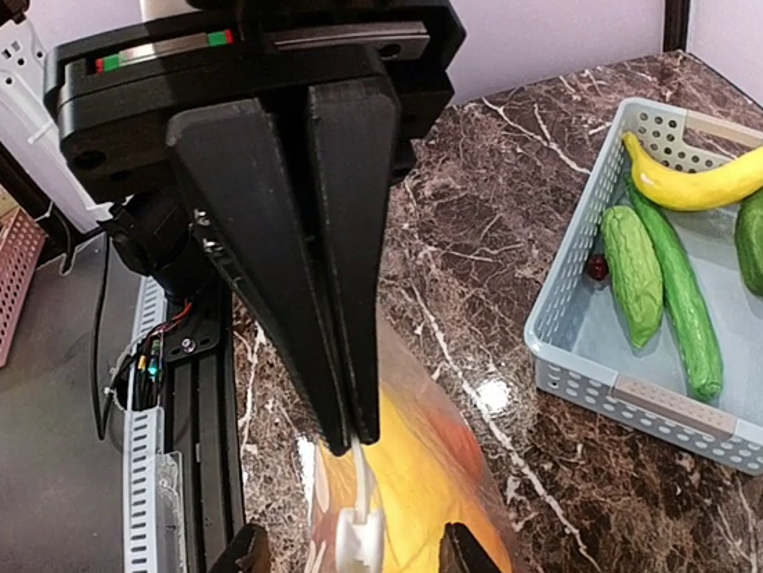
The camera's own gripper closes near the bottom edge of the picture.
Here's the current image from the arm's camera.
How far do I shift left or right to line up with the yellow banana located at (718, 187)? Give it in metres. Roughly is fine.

Roughly 0.30m to the right.

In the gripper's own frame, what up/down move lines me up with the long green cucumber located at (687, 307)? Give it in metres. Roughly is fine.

Move the gripper 0.04m down.

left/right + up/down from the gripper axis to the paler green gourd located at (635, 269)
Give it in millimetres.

Go 212mm to the right and 24mm down.

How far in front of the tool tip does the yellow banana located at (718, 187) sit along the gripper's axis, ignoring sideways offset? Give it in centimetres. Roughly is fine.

Estimated 25cm.

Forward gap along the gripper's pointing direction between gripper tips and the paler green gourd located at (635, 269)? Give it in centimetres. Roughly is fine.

24cm more.

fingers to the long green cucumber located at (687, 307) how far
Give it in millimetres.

Roughly 328mm.

